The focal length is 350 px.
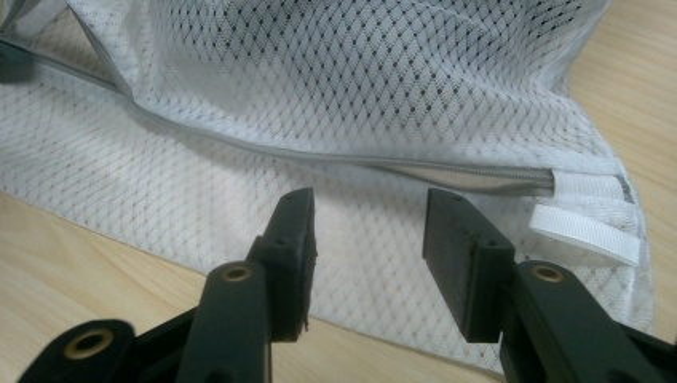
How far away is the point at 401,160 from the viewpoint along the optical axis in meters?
0.16

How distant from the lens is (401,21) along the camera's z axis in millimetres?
144

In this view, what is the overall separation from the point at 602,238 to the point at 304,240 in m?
0.13

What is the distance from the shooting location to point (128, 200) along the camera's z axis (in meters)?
0.17

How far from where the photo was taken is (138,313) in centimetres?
15.9

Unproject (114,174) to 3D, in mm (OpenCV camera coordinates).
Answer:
(-117, -9, 180)

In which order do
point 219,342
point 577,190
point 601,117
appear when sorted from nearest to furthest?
point 219,342, point 577,190, point 601,117

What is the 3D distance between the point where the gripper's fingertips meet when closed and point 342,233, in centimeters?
6.3

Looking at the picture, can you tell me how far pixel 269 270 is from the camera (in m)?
0.07

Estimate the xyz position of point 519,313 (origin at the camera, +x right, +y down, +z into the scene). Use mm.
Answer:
(35, 23, 66)

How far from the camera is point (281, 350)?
0.505ft

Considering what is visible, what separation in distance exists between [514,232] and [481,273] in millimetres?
101

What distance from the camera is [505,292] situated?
2.83 inches

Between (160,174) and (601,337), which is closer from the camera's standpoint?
(601,337)

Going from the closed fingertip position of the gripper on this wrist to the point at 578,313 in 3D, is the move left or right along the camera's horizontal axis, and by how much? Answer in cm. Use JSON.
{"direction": "right", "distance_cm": 3.1}

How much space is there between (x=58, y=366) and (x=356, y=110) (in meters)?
0.13

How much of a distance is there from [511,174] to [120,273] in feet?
0.61

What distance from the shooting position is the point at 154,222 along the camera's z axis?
17.1cm

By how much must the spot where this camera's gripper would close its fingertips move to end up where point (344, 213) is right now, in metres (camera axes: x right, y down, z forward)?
(-0.006, 0.005, 0.064)

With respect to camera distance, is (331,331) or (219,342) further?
(331,331)

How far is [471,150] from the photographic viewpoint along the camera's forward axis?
15.0 centimetres

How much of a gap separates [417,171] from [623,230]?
0.09 m

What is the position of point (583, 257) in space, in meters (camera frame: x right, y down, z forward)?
(0.108, 0.029, 0.151)

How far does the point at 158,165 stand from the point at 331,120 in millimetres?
95

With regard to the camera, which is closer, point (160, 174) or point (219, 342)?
point (219, 342)

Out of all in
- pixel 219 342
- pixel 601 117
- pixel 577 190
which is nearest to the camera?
pixel 219 342

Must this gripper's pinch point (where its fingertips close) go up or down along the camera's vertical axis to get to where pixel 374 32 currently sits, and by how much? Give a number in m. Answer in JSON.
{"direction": "up", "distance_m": 0.073}
